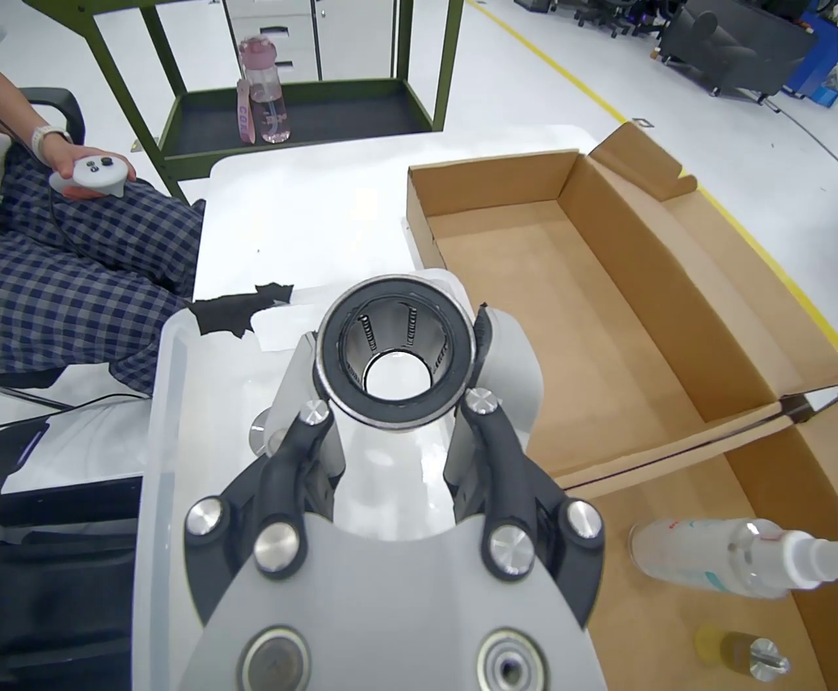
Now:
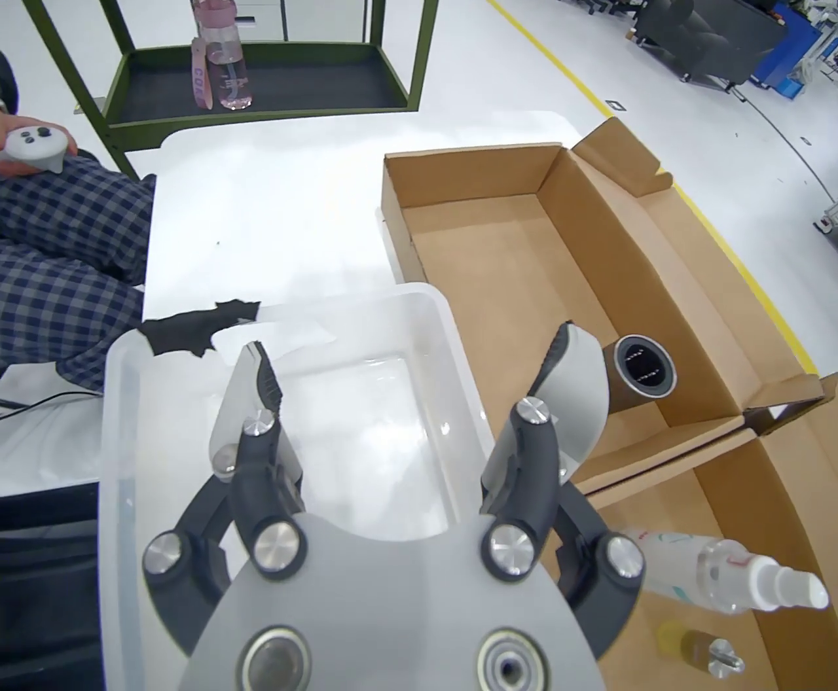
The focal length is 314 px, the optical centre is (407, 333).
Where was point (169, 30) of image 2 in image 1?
[216, 75]
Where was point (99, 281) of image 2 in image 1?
[153, 291]
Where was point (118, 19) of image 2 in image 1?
[172, 66]
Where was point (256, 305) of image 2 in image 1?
[290, 288]
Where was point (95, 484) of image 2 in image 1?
[138, 478]
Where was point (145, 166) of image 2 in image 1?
[196, 193]
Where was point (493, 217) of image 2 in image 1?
[513, 222]
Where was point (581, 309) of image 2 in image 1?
[606, 306]
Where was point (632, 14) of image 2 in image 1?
[656, 34]
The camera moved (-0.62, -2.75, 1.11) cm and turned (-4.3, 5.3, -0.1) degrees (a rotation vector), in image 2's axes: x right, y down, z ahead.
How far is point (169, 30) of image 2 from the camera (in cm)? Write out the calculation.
In image 1: (216, 75)
Lens distortion: too large to triangulate
Depth: about 158.3 cm
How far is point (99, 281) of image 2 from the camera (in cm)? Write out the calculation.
In image 1: (153, 291)
Lens distortion: too large to triangulate
Depth: about 38.3 cm
